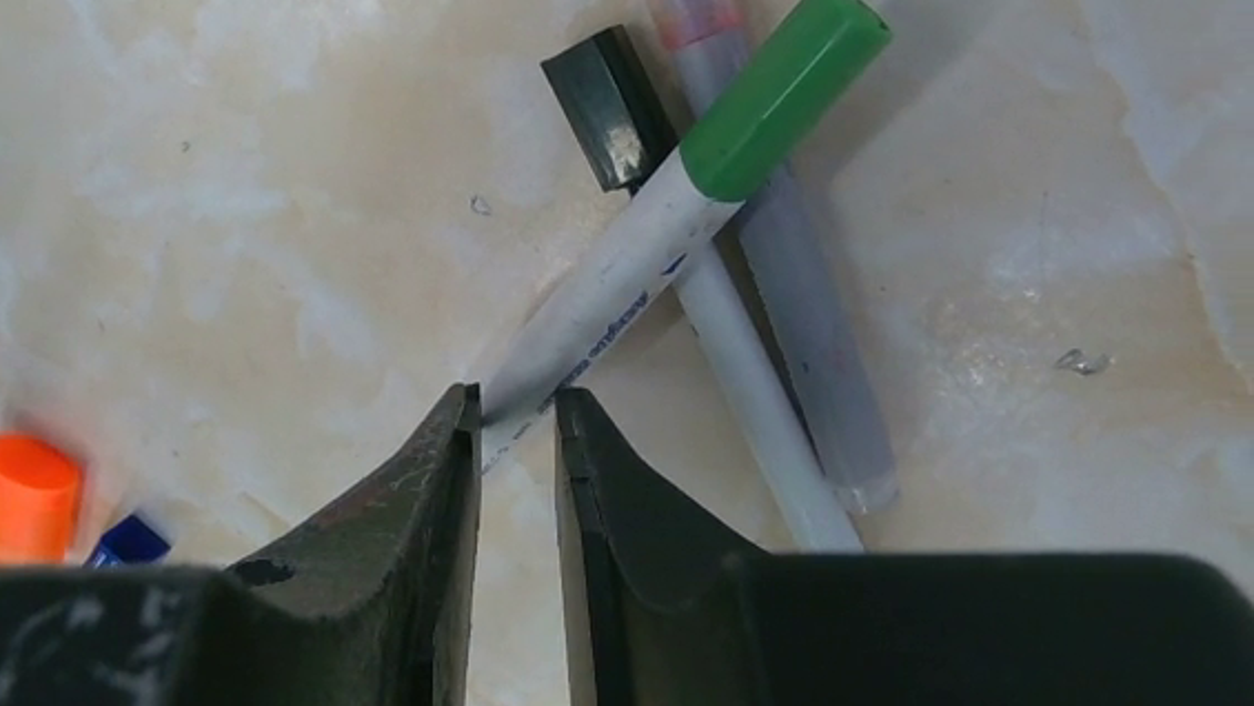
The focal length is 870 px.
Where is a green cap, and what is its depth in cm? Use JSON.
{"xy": [833, 34], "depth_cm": 11.1}
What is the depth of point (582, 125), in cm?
13.4
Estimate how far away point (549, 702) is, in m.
0.188
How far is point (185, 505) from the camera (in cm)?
20.4
